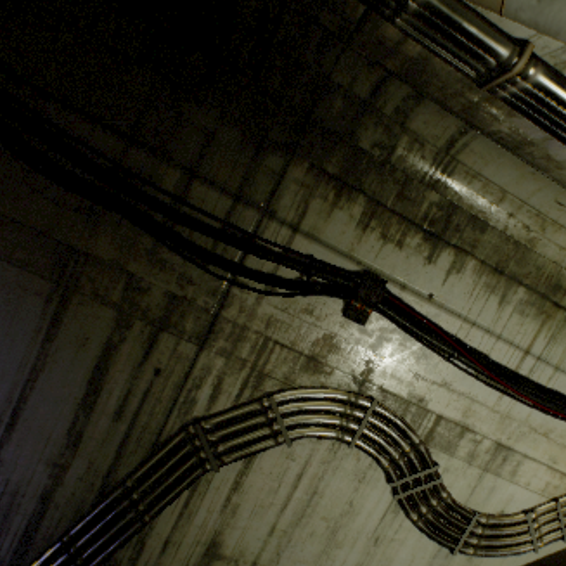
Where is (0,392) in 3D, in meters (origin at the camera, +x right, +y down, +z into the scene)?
(-2.01, 0.82, 4.27)

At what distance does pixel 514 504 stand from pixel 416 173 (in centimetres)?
308

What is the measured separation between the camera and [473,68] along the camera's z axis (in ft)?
8.95

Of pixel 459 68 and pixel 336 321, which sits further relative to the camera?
pixel 336 321

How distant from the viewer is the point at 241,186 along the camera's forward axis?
4198mm

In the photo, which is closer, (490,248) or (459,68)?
(459,68)

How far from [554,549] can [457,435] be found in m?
1.66

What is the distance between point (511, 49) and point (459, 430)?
10.2 ft

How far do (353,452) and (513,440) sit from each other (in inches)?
57.2

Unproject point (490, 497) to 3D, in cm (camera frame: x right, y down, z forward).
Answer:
(189, 194, 461)

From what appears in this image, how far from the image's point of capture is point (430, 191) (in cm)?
427

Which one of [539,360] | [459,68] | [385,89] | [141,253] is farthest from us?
[539,360]

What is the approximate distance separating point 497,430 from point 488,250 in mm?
1576

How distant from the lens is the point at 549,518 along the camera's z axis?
15.0 feet

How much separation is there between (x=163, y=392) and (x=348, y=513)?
6.13 ft

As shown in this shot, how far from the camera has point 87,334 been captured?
425 cm

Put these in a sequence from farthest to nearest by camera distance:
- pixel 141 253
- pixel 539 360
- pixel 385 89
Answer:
pixel 539 360, pixel 141 253, pixel 385 89

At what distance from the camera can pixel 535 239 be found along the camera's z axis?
4342mm

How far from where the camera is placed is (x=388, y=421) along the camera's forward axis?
4401 mm

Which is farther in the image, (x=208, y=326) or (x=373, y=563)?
(x=373, y=563)

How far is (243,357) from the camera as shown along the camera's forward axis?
4337 mm

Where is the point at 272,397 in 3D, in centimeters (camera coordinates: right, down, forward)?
(-7, 90, 428)

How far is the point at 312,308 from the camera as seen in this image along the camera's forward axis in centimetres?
432
